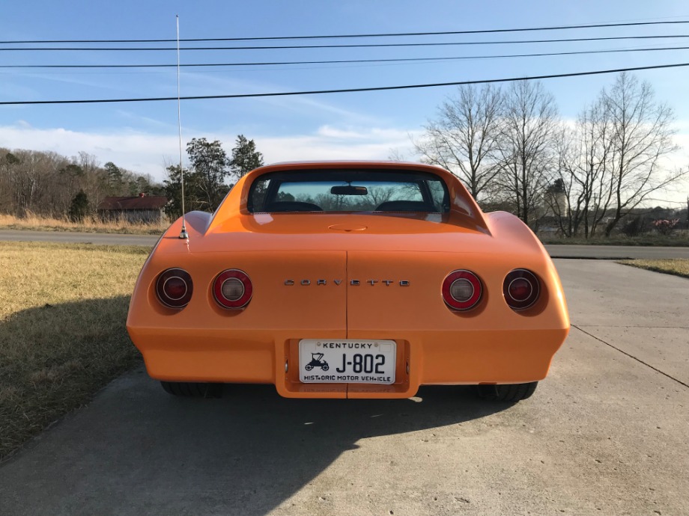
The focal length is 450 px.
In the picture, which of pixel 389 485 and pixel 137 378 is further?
pixel 137 378

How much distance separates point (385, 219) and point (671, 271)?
9.01 m

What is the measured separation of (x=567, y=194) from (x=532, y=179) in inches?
136

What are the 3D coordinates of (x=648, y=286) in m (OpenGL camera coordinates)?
(4.87, -0.46, -7.19)

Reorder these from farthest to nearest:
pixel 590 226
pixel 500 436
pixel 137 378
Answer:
pixel 590 226, pixel 137 378, pixel 500 436

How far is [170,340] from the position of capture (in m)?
1.89

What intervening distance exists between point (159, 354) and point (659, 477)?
87.0 inches

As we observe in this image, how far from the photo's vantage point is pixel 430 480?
74.9 inches

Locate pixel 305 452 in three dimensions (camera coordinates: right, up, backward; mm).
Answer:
(-183, -926, -2135)

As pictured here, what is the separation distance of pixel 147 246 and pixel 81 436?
11812 millimetres

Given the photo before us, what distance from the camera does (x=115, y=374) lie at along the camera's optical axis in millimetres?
3115

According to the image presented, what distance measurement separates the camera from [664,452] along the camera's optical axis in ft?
7.05

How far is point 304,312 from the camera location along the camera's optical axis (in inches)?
72.8

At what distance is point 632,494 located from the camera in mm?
1809

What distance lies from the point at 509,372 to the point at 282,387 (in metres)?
0.97

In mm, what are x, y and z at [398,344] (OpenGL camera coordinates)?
(226, -360, -1873)

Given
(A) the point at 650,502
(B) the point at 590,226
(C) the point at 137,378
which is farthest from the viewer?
(B) the point at 590,226

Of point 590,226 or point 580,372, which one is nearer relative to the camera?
point 580,372

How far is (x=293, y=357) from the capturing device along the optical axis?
1.89m

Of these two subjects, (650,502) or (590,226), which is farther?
(590,226)

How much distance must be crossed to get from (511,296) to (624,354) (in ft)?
8.00

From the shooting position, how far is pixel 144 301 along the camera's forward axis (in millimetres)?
1922

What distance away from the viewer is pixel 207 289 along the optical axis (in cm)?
190
